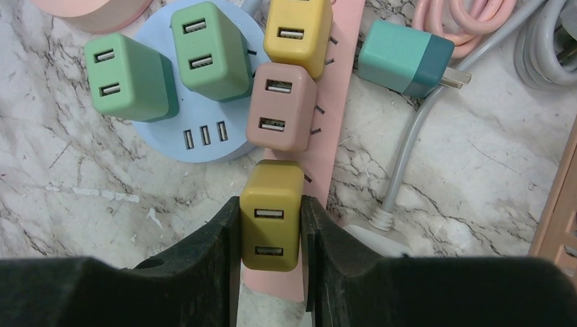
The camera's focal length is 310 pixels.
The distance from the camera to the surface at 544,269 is 34 millimeters.
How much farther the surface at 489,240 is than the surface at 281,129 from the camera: 48 millimeters.
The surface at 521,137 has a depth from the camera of 190 millimeters.
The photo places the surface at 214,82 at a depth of 152 millimeters.
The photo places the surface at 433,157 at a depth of 200 millimeters.
